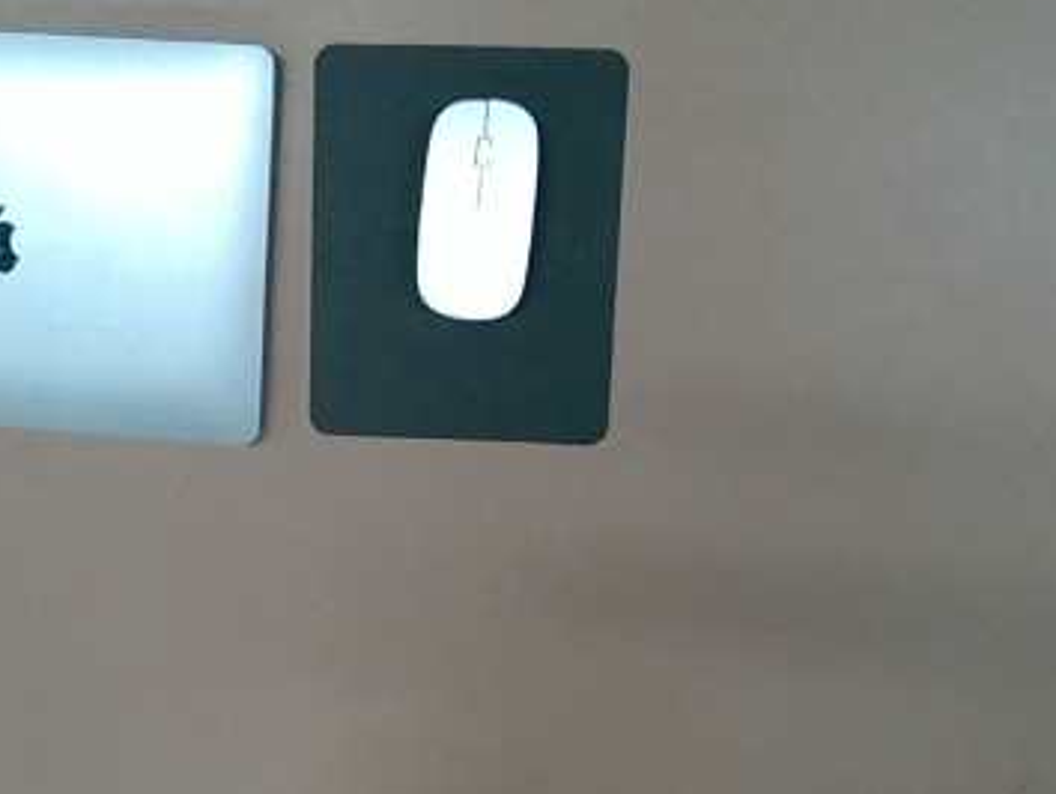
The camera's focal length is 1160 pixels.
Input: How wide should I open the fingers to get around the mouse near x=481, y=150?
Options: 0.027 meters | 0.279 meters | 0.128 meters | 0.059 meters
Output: 0.059 meters
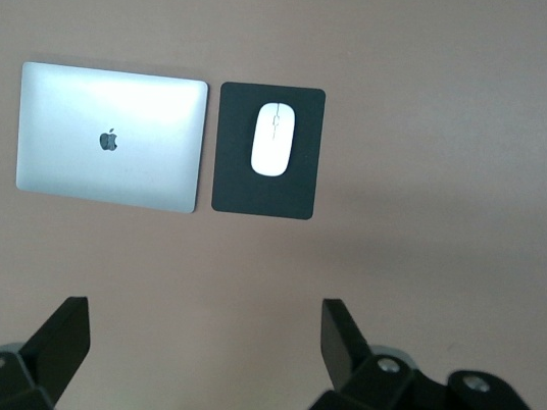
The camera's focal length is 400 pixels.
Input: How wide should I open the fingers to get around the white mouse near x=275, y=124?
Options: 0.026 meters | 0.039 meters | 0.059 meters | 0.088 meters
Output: 0.059 meters
